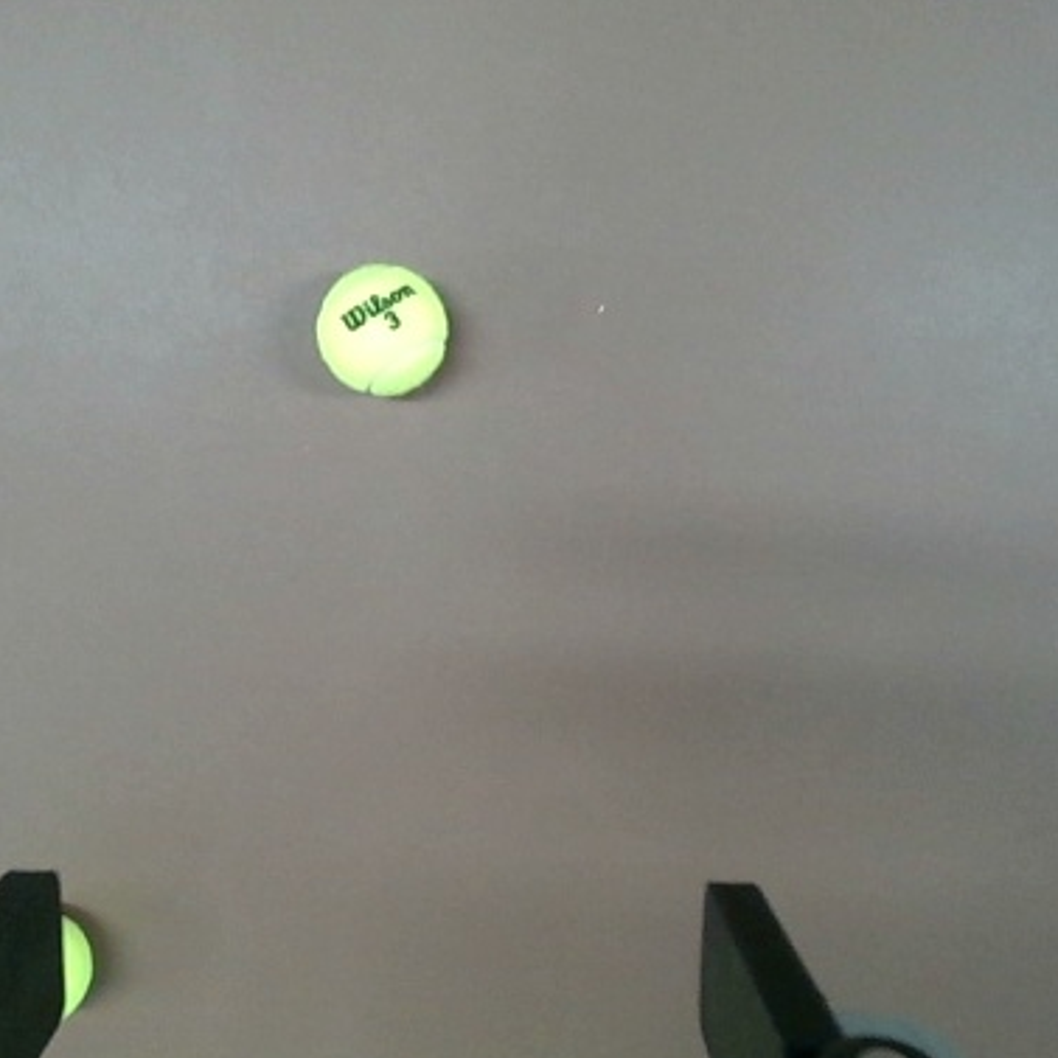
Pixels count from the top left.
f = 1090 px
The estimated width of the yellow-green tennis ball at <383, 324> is 67 mm.
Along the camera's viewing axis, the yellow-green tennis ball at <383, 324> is 553 mm out.
